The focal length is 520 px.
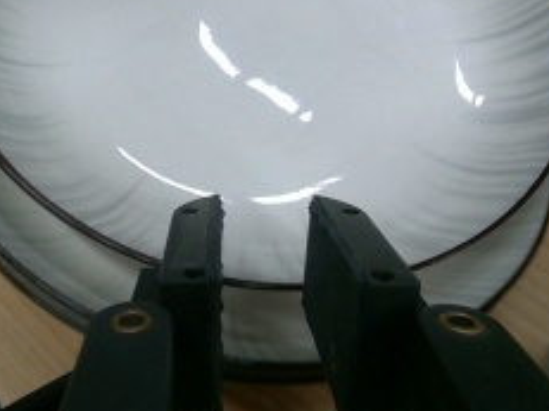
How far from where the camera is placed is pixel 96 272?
0.108 m

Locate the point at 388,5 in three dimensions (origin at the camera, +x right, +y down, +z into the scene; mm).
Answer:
(40, -72, 194)

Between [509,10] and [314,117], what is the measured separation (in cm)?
7.2

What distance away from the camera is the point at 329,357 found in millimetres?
87

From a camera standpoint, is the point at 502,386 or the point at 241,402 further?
the point at 241,402

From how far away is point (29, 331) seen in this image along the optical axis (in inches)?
5.23

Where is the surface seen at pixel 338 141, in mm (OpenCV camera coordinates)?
(21, -22, 180)

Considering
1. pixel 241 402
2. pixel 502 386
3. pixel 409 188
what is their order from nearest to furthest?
1. pixel 502 386
2. pixel 241 402
3. pixel 409 188

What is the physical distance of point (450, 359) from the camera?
63mm

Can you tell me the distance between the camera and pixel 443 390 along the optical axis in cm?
6.2

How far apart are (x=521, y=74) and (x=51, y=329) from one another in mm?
162

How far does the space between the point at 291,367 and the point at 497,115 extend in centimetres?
11.9

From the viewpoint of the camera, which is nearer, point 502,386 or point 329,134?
point 502,386

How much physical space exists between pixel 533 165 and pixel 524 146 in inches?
0.49

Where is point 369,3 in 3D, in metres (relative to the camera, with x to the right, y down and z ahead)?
(0.034, -0.073, 0.194)

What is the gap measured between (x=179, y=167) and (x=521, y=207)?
97 millimetres

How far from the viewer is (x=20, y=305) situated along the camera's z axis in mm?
136

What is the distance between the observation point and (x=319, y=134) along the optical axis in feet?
0.593

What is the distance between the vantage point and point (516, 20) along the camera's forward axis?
179 millimetres

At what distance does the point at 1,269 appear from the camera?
0.348 ft

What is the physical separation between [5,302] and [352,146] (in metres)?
0.119

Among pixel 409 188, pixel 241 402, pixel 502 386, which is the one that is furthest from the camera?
pixel 409 188
